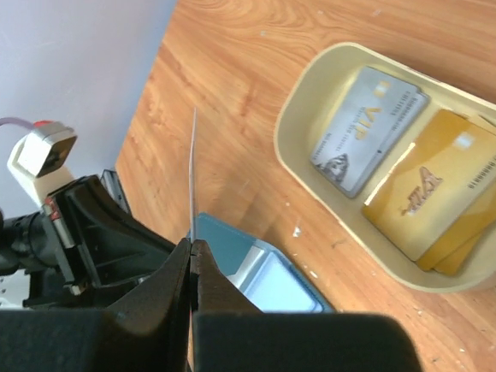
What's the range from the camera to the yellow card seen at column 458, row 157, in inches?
The camera is 8.7 in from the yellow card seen at column 458, row 157.
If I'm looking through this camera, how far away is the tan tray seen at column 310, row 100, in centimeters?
The depth is 30.6 cm.
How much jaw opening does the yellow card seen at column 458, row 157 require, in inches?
Around 2.1 in, I'd say.
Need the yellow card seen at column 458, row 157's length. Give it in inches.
Estimated 3.4 in.
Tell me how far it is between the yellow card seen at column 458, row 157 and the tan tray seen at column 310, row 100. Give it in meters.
The distance is about 0.123 m.
